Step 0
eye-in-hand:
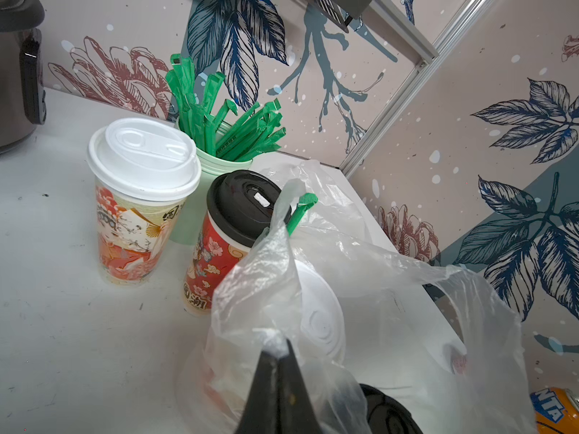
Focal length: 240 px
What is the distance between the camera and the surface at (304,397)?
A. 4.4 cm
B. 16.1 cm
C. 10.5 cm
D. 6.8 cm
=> D
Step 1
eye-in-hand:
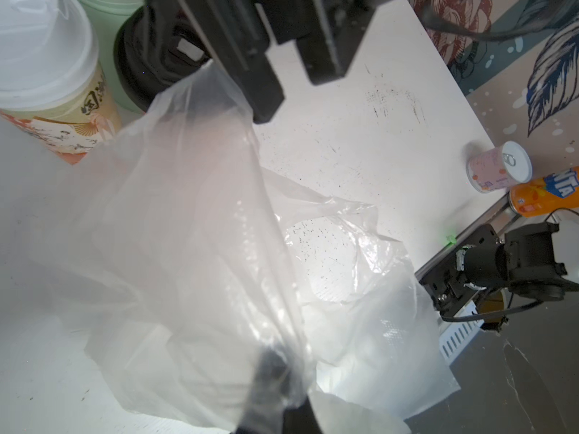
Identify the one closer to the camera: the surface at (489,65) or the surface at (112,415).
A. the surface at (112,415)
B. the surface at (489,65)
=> A
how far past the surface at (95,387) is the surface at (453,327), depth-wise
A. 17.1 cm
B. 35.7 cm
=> A
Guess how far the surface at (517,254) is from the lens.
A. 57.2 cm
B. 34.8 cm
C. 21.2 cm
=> B
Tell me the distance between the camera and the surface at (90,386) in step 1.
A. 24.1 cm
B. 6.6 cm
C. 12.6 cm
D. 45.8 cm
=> A
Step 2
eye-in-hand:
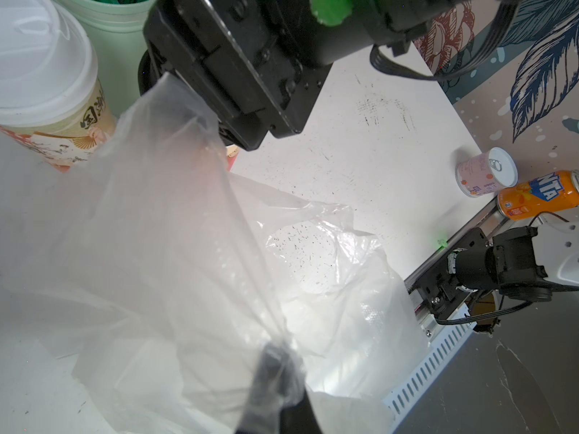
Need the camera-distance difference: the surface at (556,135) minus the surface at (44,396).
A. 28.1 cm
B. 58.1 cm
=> A
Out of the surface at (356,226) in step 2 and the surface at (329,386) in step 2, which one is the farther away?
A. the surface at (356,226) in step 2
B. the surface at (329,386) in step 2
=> A
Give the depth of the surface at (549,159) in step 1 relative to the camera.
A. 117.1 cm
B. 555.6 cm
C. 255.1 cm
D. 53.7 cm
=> D
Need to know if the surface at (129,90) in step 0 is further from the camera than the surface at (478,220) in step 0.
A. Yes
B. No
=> B
